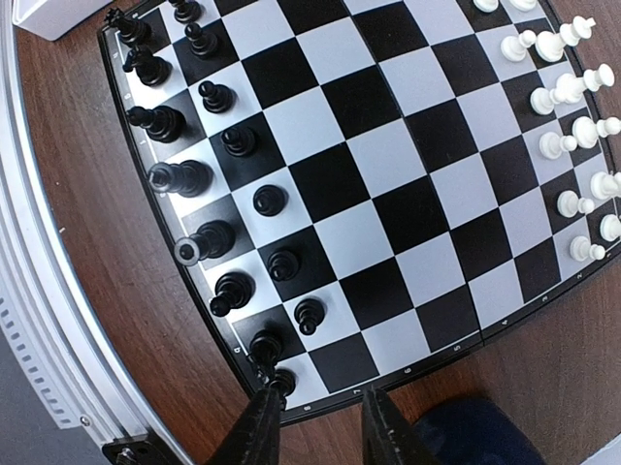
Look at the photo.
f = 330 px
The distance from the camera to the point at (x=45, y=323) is 7.6 inches.
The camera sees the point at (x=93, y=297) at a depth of 7.5 inches.
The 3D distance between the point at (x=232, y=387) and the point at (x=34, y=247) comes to 7.2 inches.
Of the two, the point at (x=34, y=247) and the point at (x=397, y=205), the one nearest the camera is the point at (x=397, y=205).
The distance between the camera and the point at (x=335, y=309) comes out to 6.6 inches.
